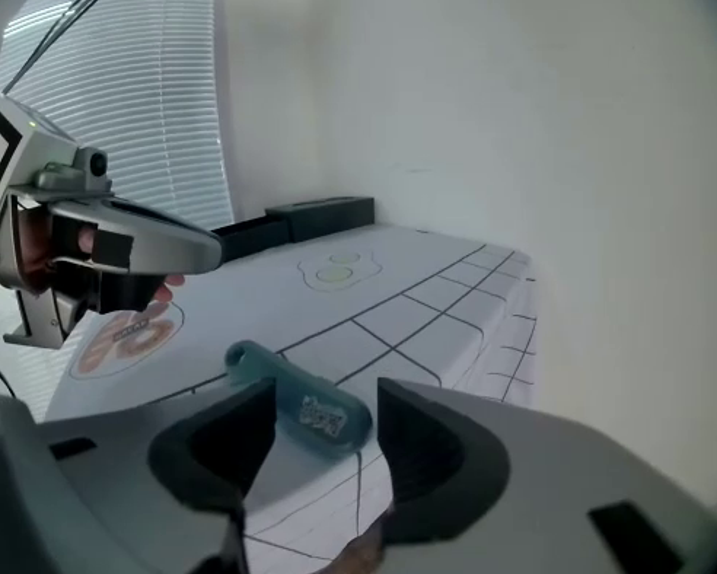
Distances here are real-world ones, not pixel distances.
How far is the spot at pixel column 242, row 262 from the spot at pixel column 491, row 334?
Roughly 359 millimetres.
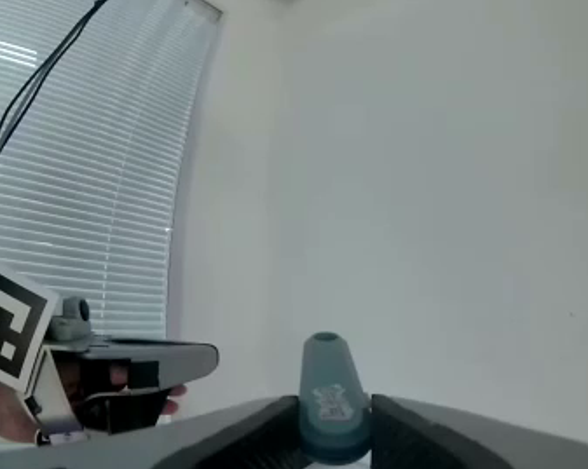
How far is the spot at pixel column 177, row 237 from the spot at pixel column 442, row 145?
Roughly 670 millimetres.
